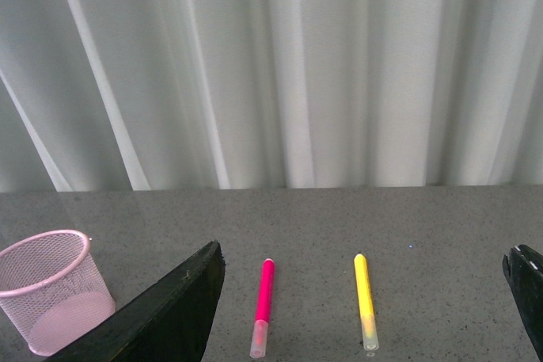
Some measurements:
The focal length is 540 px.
> distance gripper fingertips→the pink pen at 264,299? In m, please.
0.410 m
> Tell me how much farther the gripper must advance to line up with the cup at 39,240. In m, please.
0.288 m
> Can you see if the cup at 39,240 is left of the fingertips? True or false?
True
